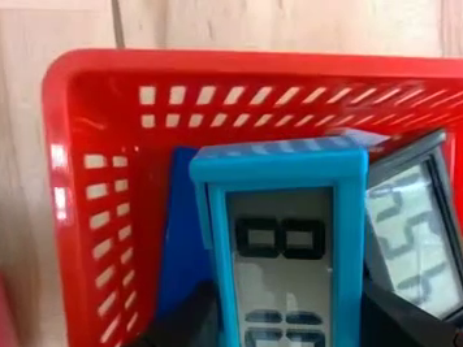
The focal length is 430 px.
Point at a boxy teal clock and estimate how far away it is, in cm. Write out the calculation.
Pixel: (278, 187)
Endpoints: (217, 274), (362, 269)
Size in pixels = sqrt((362 - 217)^2 + (274 - 269)^2) = 145 px
Actual size ≈ 3.1 cm
Depth = focal length * actual size / size in pixels = 430 * 3.1 / 145 = 9.2 cm
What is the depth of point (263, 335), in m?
0.099
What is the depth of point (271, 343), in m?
0.099
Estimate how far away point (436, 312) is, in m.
0.123
